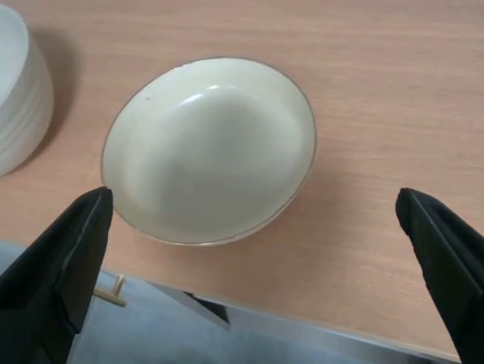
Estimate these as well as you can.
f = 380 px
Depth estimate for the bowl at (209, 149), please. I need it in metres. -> Estimated at 0.27 m.
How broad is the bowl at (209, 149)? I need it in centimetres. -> Looks like 14 cm.
